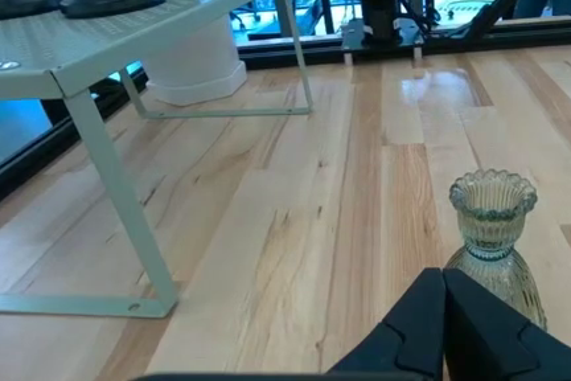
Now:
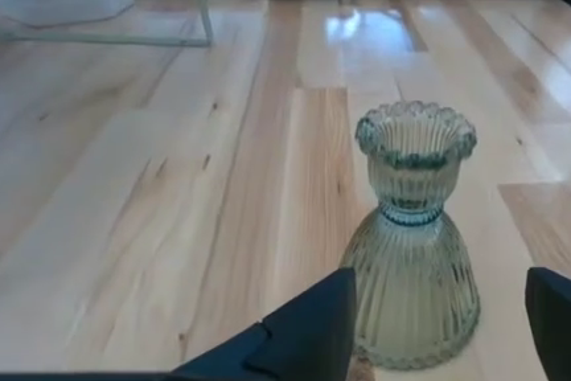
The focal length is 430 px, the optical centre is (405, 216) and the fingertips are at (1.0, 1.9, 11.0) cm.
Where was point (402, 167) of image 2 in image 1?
[484, 219]
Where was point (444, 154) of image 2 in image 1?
[514, 209]
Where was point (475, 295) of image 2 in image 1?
[542, 317]
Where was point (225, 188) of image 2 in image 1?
[336, 232]
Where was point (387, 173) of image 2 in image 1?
[473, 223]
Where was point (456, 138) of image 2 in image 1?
[522, 196]
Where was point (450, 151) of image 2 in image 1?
[517, 207]
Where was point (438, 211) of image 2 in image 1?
[510, 249]
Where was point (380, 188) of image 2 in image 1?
[466, 233]
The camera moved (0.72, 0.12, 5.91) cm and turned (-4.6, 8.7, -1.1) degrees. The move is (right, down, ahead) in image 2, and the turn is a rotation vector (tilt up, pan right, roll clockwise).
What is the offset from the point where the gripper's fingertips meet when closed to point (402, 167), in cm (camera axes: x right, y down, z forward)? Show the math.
Match in image 1: (484, 219)
Lens distortion: small
With the camera's turn undone = (484, 219) rotated by (4.6, -8.7, 1.1) degrees = (418, 185)
Shift in y = 185 - 167 = 18 px
Pixels from centre = 185 - 216 = -31 px
Depth = (focal length * move down - pixels from centre * move ahead) / shift = (430 * 0.12 - (-31) * 5.91) / 18 = (51.6 - (-183.21)) / 18 = 234.81 / 18 = 13.0 cm
Right of the camera = (x - centre x) * depth / focal length = (402 - 405) * 13.0 / 430 = -0.1 cm
Down from the camera = (y - centre y) * depth / focal length = (167 - 216) * 13.0 / 430 = -1.5 cm
From the fingertips = (right, down, depth) - fingertips = (-0.1, -1.5, 13.0) - (1.0, 1.9, 11.0) = (-1.1, -3.4, 2.0) cm
Between the fingers? no
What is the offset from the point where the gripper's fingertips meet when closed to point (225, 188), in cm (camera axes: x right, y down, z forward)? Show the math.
Match in image 1: (336, 232)
Lens distortion: small
With the camera's turn undone = (336, 232) rotated by (4.6, -8.7, 1.1) degrees = (267, 195)
Shift in x = 267 - 225 = 42 px
Pixels from centre = 267 - 405 = -138 px
Depth = (focal length * move right - pixels from centre * move ahead) / shift = (430 * 0.72 - (-138) * 5.91) / 42 = (309.6 - (-815.58)) / 42 = 1125.18 / 42 = 26.8 cm
Right of the camera = (x - centre x) * depth / focal length = (225 - 405) * 26.8 / 430 = -11.2 cm
Down from the camera = (y - centre y) * depth / focal length = (188 - 216) * 26.8 / 430 = -1.7 cm
From the fingertips = (right, down, depth) - fingertips = (-11.2, -1.7, 26.8) - (1.0, 1.9, 11.0) = (-12.2, -3.6, 15.8) cm
Between the fingers? no
